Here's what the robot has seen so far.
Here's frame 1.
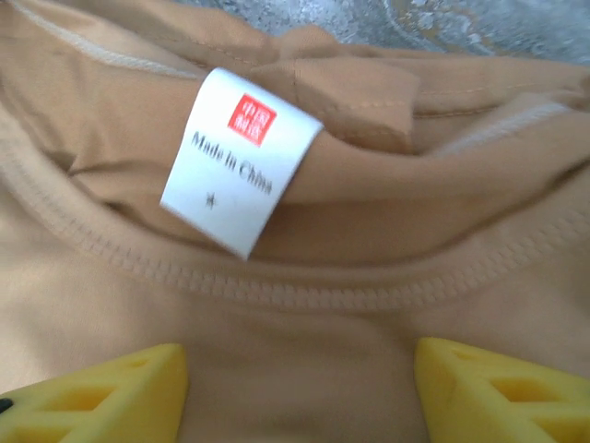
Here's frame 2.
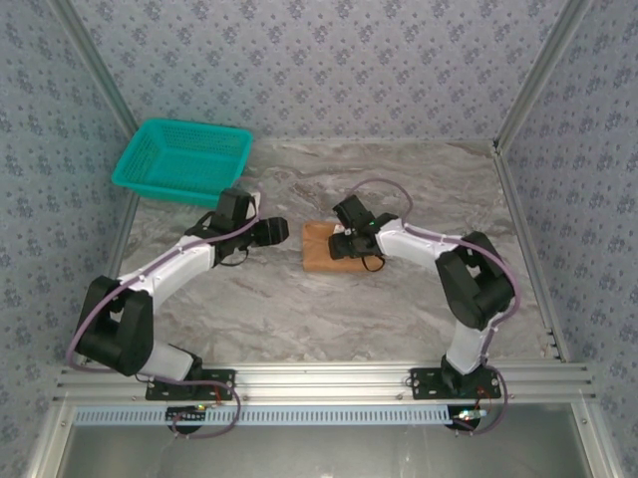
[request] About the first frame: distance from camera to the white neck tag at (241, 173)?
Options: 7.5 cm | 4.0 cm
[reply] 7.5 cm
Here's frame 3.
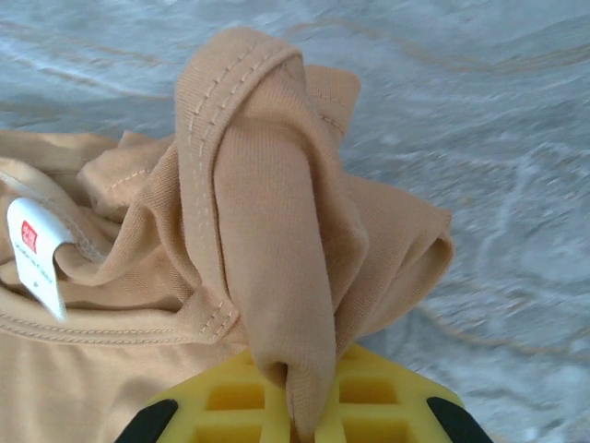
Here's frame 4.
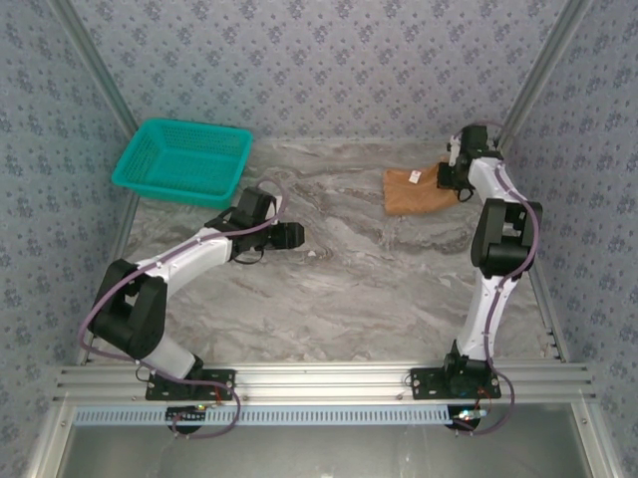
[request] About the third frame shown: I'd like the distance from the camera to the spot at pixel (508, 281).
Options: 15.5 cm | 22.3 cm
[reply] 15.5 cm
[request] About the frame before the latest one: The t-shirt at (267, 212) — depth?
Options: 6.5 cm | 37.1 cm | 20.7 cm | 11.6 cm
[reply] 6.5 cm
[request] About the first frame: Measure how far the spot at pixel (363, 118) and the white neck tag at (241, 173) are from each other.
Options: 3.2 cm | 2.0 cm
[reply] 3.2 cm
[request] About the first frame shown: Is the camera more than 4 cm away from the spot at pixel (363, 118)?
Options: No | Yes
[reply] Yes
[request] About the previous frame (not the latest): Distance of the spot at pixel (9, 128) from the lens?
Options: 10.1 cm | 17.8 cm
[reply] 17.8 cm
